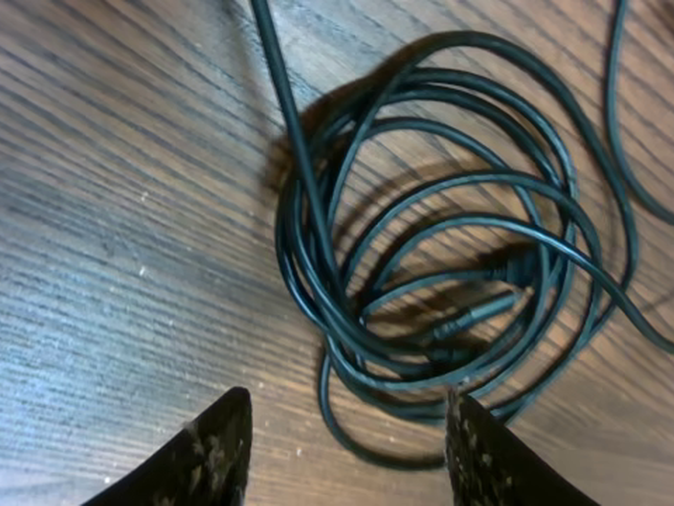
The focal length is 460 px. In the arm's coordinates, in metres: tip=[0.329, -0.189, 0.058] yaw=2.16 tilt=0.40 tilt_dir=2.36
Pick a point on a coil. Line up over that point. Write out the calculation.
Coil: at (296, 260)
Spot straight below the gripper: (279, 287)
Offset right in the image ≈ 0.006 m
Offset up in the image ≈ 0.011 m
Image right, in the arm's axes = (cos(yaw), sin(yaw)) = (cos(2.16), sin(2.16)) = (-0.556, 0.831)
Image up, in the arm's axes = (-sin(yaw), cos(yaw)) = (-0.831, -0.556)
Move = offset right × image right + offset up × image up = 0.006 × (-0.556, 0.831) + 0.011 × (-0.831, -0.556) = (-0.012, -0.001) m
Goal = tip + move = (0.329, -0.189) + (-0.012, -0.001) = (0.317, -0.190) m
Length of the move = √((-0.012)² + (-0.001)²) = 0.012 m
Lined up to begin with (within 0.02 m)? 0.012 < 0.02, so yes
